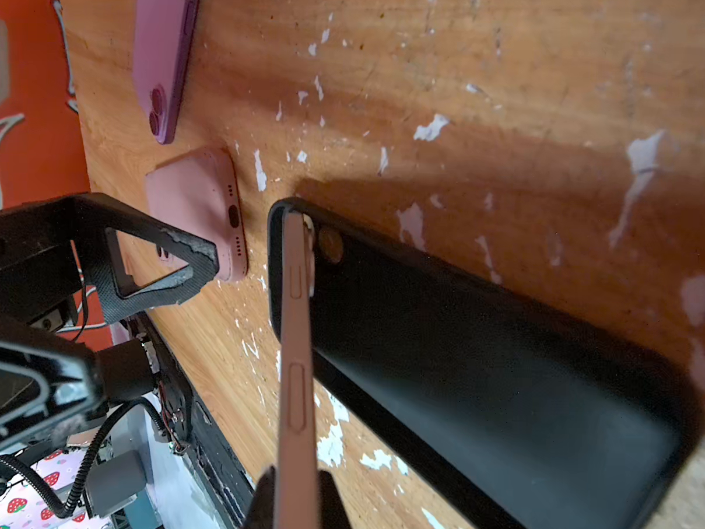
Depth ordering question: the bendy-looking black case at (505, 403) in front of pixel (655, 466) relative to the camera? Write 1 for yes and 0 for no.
0
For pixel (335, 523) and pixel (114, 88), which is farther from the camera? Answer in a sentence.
Seen from the camera, of pixel (335, 523) and pixel (114, 88) the further one is pixel (114, 88).
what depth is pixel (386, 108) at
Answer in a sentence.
Pixel (386, 108) sits 13.4 centimeters from the camera.
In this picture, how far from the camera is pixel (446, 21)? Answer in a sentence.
The z-distance from the camera to pixel (446, 21) is 11.4 centimeters.
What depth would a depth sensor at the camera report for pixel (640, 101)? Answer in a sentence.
As far as I can tell, pixel (640, 101) is 9.0 centimeters from the camera.
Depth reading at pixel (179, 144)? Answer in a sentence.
Pixel (179, 144) sits 26.5 centimeters from the camera.
